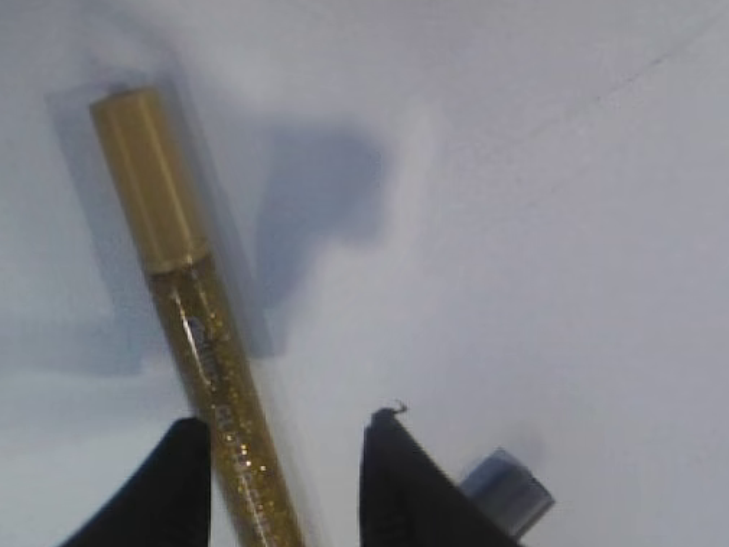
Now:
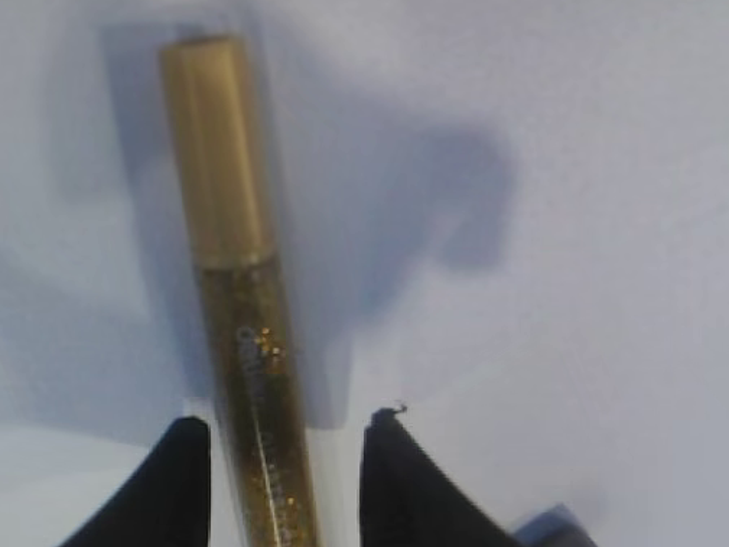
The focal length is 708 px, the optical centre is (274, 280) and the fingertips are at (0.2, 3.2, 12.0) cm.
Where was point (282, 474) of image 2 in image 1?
[243, 439]
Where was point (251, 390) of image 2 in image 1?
[204, 370]
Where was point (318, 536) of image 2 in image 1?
[286, 492]
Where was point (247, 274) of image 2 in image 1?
[186, 274]
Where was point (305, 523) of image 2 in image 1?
[272, 482]
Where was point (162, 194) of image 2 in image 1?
[110, 220]
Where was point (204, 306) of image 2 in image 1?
[156, 305]
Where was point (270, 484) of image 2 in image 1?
[235, 450]
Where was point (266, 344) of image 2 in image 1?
[211, 329]
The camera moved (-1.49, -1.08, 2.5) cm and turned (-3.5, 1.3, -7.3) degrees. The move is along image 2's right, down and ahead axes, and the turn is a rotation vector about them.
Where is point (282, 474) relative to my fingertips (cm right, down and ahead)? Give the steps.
Match in image 1: (243, 439)
Lens distortion: small
With the camera's turn undone = (243, 439) rotated by (3.5, -1.3, 7.3) degrees = (210, 388)
Parallax in y = 388 - 474 = -86 px
Pixels from centre = 388 - 280 = 108 px
Depth = (focal length * move down - pixels from centre * move ahead) / parallax = (708 * (-1.08) - 108 * 2.5) / (-86) = (-764.64 - 270) / (-86) = -1034.64 / (-86) = 12.0 cm
Right of the camera = (x - centre x) * depth / focal length = (282 - 274) * 12.0 / 708 = 0.1 cm
Down from the camera = (y - centre y) * depth / focal length = (474 - 280) * 12.0 / 708 = 3.3 cm
From the fingertips = (right, down, depth) - fingertips = (0.1, 3.3, 12.0) - (0.2, 3.2, 12.0) = (-0.1, 0.1, 0.0) cm
Between the fingers? yes
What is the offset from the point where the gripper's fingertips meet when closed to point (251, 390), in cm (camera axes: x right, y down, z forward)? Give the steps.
Match in image 1: (204, 370)
Lens distortion: small
With the camera's turn undone = (204, 370) rotated by (3.5, -1.3, 7.3) degrees = (180, 316)
Parallax in y = 316 - 390 = -74 px
Pixels from centre = 316 - 280 = 36 px
Depth = (focal length * move down - pixels from centre * move ahead) / parallax = (708 * (-1.08) - 36 * 2.5) / (-74) = (-764.64 - 90) / (-74) = -854.64 / (-74) = 11.5 cm
Right of the camera = (x - centre x) * depth / focal length = (251 - 274) * 11.5 / 708 = -0.4 cm
Down from the camera = (y - centre y) * depth / focal length = (390 - 280) * 11.5 / 708 = 1.8 cm
From the fingertips = (right, down, depth) - fingertips = (-0.4, 1.8, 11.5) - (0.2, 3.2, 12.0) = (-0.6, -1.4, -0.5) cm
Between the fingers? maybe
